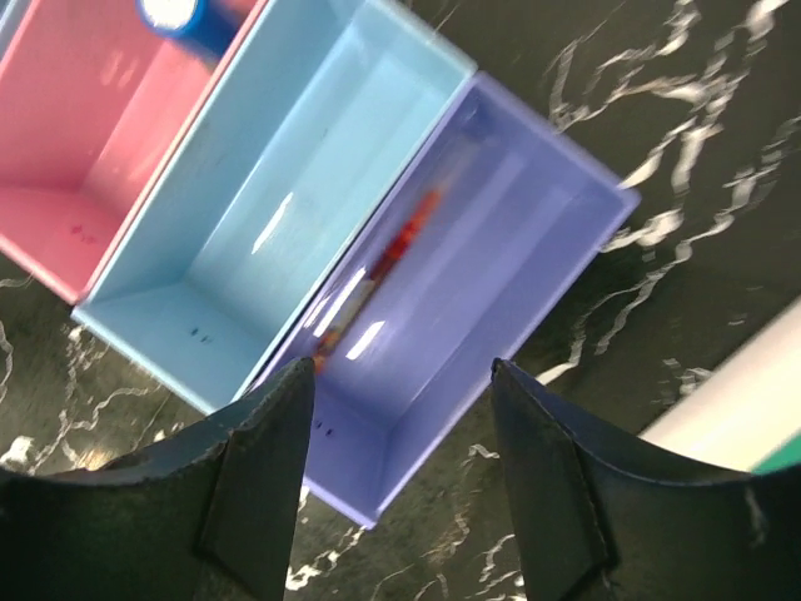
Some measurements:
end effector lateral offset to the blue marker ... 7.4cm to the left.
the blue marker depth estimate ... 18.5cm.
